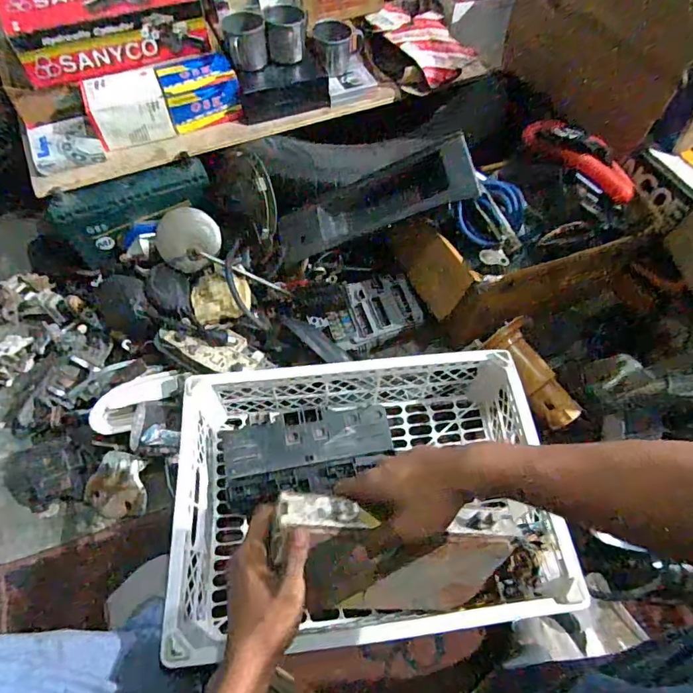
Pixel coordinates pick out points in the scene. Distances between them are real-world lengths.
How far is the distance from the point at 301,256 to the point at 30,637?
55.8 cm

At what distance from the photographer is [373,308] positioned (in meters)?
0.777

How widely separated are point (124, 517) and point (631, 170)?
93.6 cm

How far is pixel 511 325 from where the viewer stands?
735 mm

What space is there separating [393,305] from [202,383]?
33.2cm

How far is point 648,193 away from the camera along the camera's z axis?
73.7 cm

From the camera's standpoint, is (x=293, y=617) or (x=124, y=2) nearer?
(x=293, y=617)

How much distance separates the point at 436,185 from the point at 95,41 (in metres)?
0.517

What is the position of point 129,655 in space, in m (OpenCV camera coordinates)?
(-0.222, 0.316, 0.482)

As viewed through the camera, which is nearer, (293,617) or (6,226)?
(293,617)

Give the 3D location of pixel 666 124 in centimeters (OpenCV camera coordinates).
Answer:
(46.5, -32.3, 68.4)

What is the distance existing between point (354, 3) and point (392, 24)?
0.075 metres

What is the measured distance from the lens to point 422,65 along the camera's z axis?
2.556 ft

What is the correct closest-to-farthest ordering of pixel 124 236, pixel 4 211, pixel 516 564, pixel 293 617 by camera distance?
pixel 293 617, pixel 516 564, pixel 124 236, pixel 4 211

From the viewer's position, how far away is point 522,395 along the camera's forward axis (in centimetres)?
61.8

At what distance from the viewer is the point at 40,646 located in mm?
413

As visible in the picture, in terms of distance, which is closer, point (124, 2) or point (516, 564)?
point (516, 564)

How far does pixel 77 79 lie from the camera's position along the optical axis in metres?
0.684

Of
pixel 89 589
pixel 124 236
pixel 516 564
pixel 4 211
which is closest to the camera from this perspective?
pixel 516 564

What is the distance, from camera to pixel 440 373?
682mm

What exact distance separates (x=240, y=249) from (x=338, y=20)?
1.347 ft

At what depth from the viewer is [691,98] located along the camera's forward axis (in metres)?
0.648

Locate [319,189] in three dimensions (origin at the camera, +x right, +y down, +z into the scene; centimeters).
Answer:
(-4.2, -24.3, 73.1)
